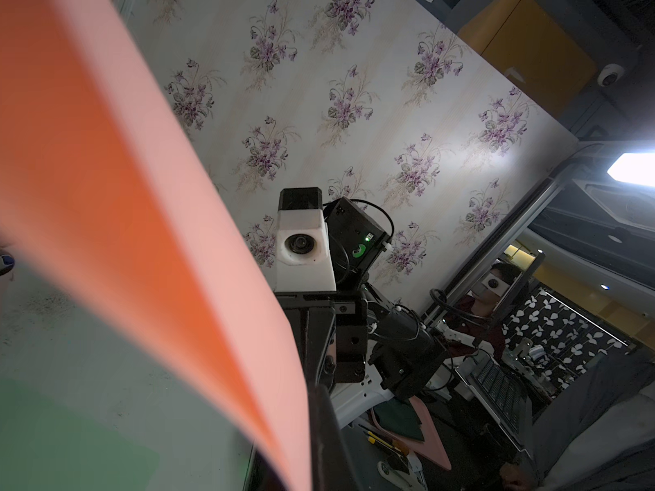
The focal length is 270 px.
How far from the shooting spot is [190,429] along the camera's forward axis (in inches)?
22.06

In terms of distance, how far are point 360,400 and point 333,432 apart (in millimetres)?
513

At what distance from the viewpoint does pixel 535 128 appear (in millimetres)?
673

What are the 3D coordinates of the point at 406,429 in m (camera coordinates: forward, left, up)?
(0.985, -0.271, -0.601)

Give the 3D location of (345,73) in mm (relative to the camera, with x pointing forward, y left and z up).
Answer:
(646, -41, 379)

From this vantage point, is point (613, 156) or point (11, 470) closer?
point (11, 470)

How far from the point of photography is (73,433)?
43.7cm

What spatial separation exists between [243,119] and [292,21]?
0.230 m

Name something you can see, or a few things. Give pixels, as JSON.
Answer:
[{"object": "sheet", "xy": [93, 170]}]

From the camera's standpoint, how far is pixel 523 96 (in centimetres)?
65.3

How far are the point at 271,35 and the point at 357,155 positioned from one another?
0.322 meters

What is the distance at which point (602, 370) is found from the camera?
89.5 centimetres

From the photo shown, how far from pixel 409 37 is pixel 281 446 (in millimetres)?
763

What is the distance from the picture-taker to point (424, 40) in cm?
62.5

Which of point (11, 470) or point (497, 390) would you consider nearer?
point (11, 470)

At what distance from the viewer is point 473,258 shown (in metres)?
0.768

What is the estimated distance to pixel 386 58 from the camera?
0.637 meters

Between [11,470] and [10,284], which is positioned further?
[10,284]
